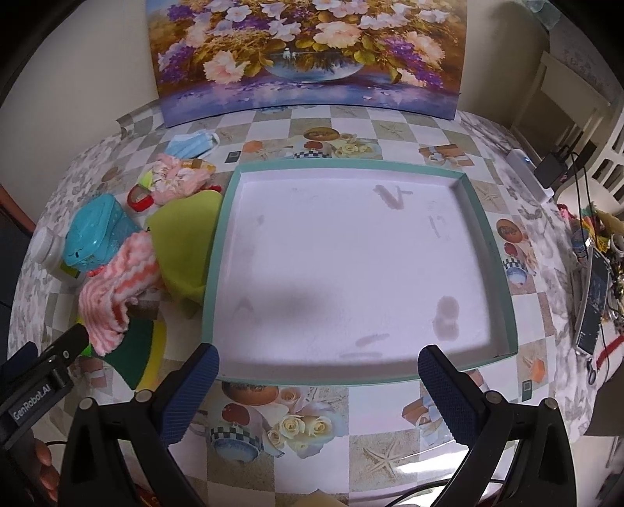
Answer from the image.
Measured from the camera, the point at (435,249) is 23.8 centimeters away.
Looking at the point at (269,311) and the point at (463,113), the one further back is the point at (463,113).
The z-distance from the camera to the point at (482,353) is 19.4 centimeters.
The estimated depth of the point at (444,298) from the camera is 21.7 centimeters.
